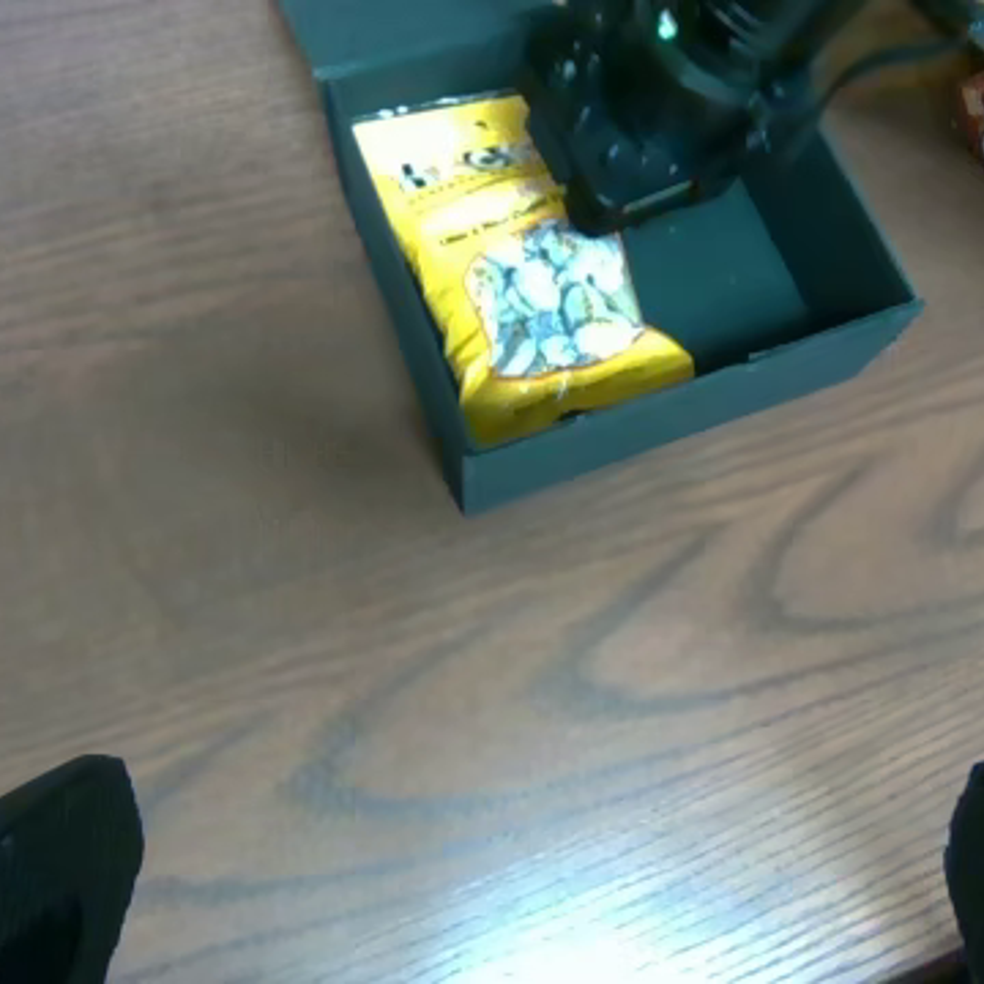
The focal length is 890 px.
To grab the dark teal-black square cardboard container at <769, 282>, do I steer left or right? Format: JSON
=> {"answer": "right"}
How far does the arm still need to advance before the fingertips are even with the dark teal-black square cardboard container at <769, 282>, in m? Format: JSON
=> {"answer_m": 0.379}
